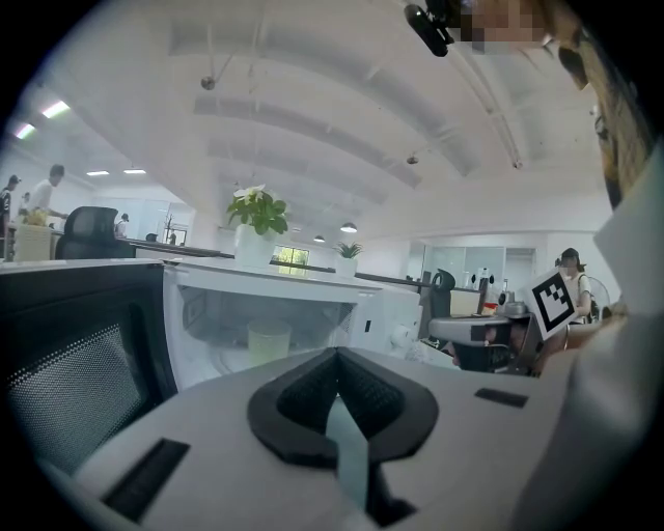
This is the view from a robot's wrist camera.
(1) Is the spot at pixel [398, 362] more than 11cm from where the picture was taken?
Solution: No
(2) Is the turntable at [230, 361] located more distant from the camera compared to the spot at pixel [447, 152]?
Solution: No
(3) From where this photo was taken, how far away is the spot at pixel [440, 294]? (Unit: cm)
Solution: Approx. 106.7cm
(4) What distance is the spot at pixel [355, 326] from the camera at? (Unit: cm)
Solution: Approx. 26.9cm
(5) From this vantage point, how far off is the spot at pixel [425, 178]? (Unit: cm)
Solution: Approx. 309.3cm
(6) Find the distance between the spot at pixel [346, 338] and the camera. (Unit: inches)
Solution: Approx. 11.1in
